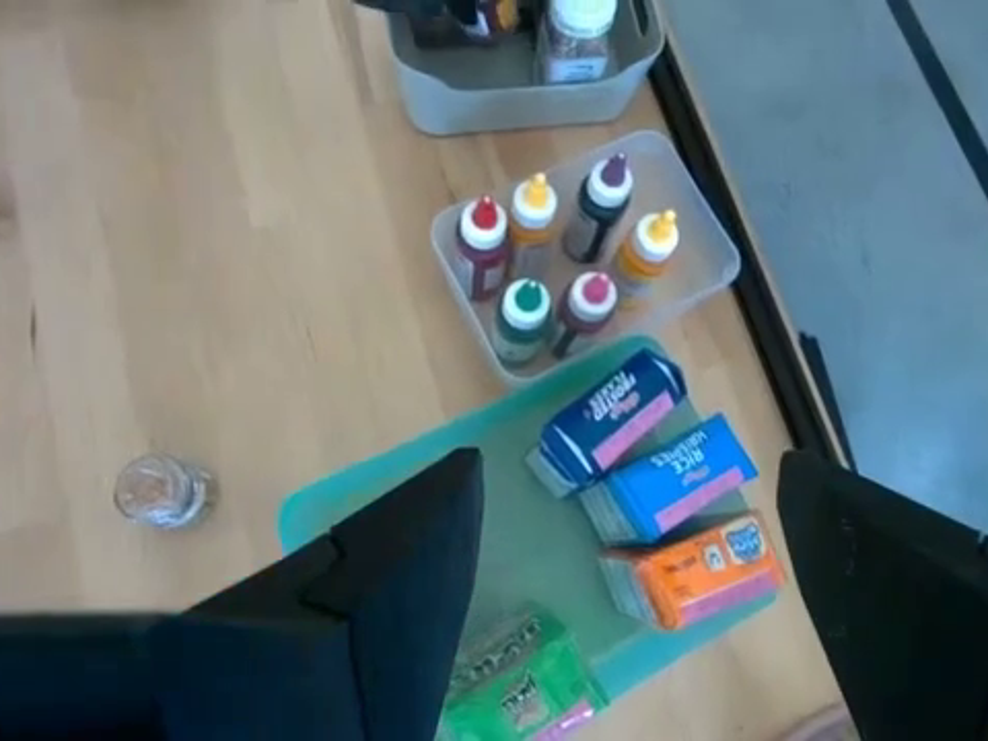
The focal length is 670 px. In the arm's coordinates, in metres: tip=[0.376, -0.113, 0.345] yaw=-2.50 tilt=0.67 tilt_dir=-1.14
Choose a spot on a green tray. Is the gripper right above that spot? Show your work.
Green tray: pixel (513, 509)
Where the gripper would land: (504, 547)
Offset right in the picture: about 0.005 m
Offset up in the picture: about 0.025 m
Picture right, in the arm's axes = (cos(yaw), sin(yaw)) = (cos(-2.50), sin(-2.50)) = (-0.801, -0.598)
Picture up, in the arm's axes = (-sin(yaw), cos(yaw)) = (0.598, -0.801)
Move = offset right * picture right + offset up * picture up = 0.005 * (-0.801, -0.598) + 0.025 * (0.598, -0.801) = (0.011, -0.023) m
Goal = tip + move = (0.376, -0.113) + (0.011, -0.023) = (0.387, -0.136) m
Distance to move = sqrt(0.011^2 + (-0.023)^2) = 0.025 m
Lined up (within 0.02 m)? 0.025 >= 0.02, so no
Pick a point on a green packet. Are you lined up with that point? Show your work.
Green packet: pixel (517, 669)
Where the gripper would land: (504, 547)
Offset right in the picture: about 0.001 m
Offset up in the picture: about -0.061 m
Picture right, in the arm's axes = (cos(yaw), sin(yaw)) = (cos(-2.50), sin(-2.50)) = (-0.801, -0.598)
Picture up, in the arm's axes = (-sin(yaw), cos(yaw)) = (0.598, -0.801)
Move = offset right * picture right + offset up * picture up = 0.001 * (-0.801, -0.598) + (-0.061) * (0.598, -0.801) = (-0.037, 0.048) m
Goal = tip + move = (0.376, -0.113) + (-0.037, 0.048) = (0.339, -0.065) m
Distance to move = sqrt((-0.037)^2 + 0.048^2) = 0.061 m
Lined up (within 0.02 m)? 0.061 >= 0.02, so no
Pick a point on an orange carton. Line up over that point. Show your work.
Orange carton: pixel (698, 567)
Where the gripper would land: (504, 547)
Offset right in the picture: about 0.091 m
Offset up in the picture: about -0.013 m
Picture right, in the arm's axes = (cos(yaw), sin(yaw)) = (cos(-2.50), sin(-2.50)) = (-0.801, -0.598)
Picture up, in the arm's axes = (-sin(yaw), cos(yaw)) = (0.598, -0.801)
Move = offset right * picture right + offset up * picture up = 0.091 * (-0.801, -0.598) + (-0.013) * (0.598, -0.801) = (-0.081, -0.044) m
Goal = tip + move = (0.376, -0.113) + (-0.081, -0.044) = (0.295, -0.157) m
Distance to move = sqrt((-0.081)^2 + (-0.044)^2) = 0.092 m
Lined up to begin with (within 0.02 m)? 0.092 >= 0.02, so no
